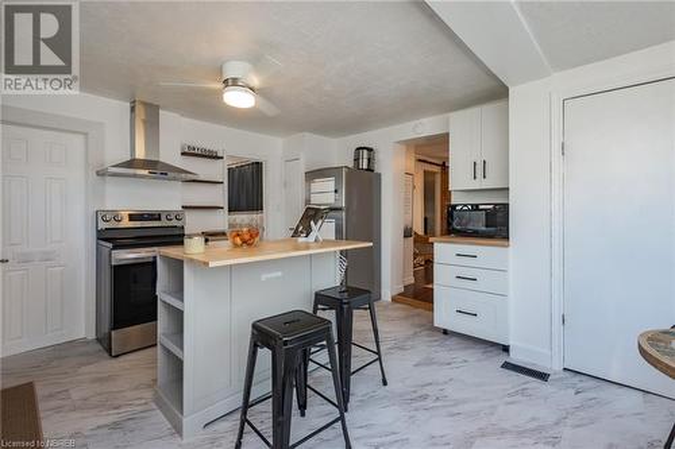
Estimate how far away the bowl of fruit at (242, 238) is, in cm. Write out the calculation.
Opposite edges: (228, 238), (260, 235)
Actual size: about 21.0 cm
Size in pixels = sqrt((260 - 228)^2 + (238 - 235)^2) = 32 px
Focal length: about 310 px
Distance from the camera = focal length * actual size / size in pixels = 310 * 21.0 / 32 = 203.4 cm
